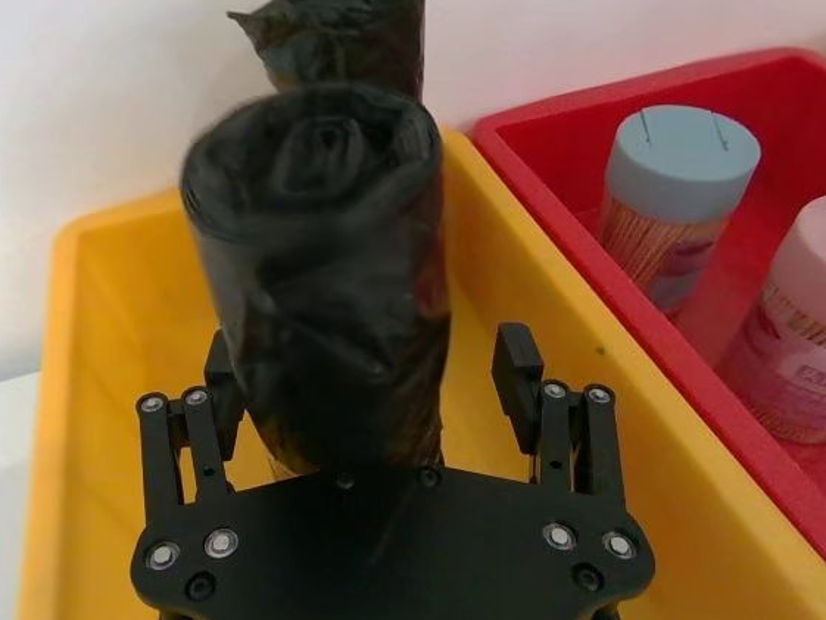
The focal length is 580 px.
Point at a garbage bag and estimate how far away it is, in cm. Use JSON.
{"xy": [343, 18], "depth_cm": 15.0}
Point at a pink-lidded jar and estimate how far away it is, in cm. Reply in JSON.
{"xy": [772, 365], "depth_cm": 20.2}
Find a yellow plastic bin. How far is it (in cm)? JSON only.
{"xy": [130, 321], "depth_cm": 26.9}
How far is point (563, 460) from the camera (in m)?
0.130
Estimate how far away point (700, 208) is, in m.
0.211
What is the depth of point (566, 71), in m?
0.269
